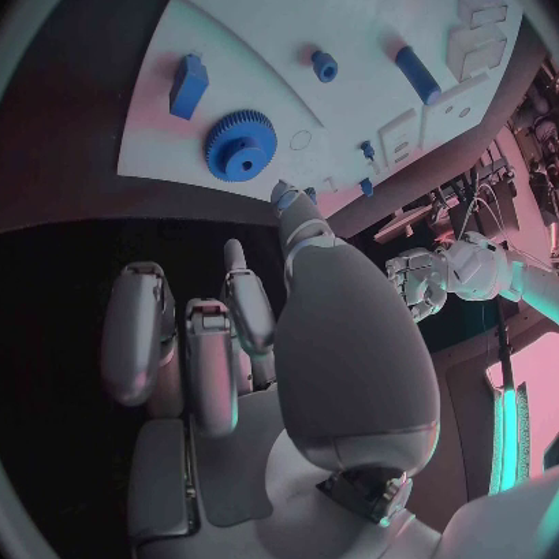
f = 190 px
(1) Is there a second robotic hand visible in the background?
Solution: Yes, on the right side.
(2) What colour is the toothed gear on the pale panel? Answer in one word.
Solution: Blue
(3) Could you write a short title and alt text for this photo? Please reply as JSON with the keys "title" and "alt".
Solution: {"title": "Robot Hand by a Parts Panel", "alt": "A grey robotic hand seen close up beside a pale panel holding a toothed gear and several pegs, with another robotic hand in the background."}
(4) Compute the depth of the gear at pixel (241, 145) in camera coordinates.
Solution: Approximately 123 mm.
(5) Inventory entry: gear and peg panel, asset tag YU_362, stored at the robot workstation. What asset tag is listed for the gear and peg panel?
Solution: YU_362
(6) How much distance separates the camera from the point at (330, 167)?
Solution: The point at (330, 167) sits about 227 mm away.
(7) Estimate the true distance between the point at (317, 75) and the point at (330, 167).
Solution: approx 155 mm
